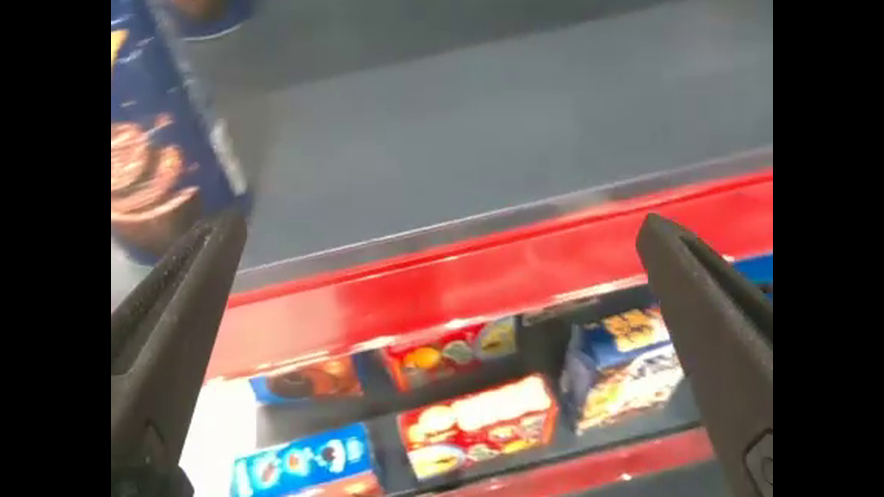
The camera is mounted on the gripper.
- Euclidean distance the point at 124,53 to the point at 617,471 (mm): 550
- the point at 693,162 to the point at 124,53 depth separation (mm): 82
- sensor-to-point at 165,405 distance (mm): 81
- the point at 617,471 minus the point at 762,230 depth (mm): 287
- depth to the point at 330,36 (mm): 318
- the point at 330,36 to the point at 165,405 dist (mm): 289
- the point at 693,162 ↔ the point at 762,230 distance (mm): 46
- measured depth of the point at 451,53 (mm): 295
